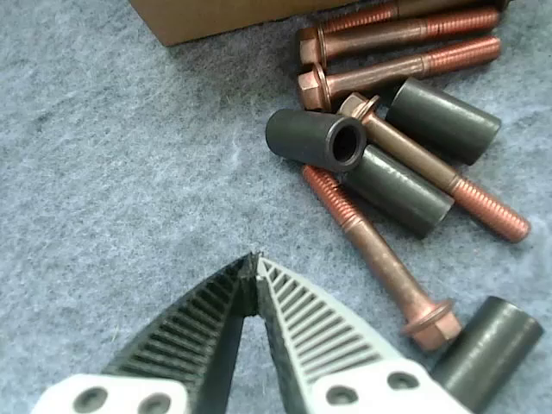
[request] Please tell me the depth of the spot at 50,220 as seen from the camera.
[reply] Depth: 163 mm.
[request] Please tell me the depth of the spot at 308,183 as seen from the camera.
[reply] Depth: 147 mm.
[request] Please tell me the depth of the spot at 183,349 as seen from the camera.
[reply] Depth: 88 mm.
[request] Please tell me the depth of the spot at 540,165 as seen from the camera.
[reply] Depth: 136 mm.
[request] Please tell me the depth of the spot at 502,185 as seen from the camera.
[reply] Depth: 137 mm.
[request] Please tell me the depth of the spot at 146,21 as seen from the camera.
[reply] Depth: 150 mm.
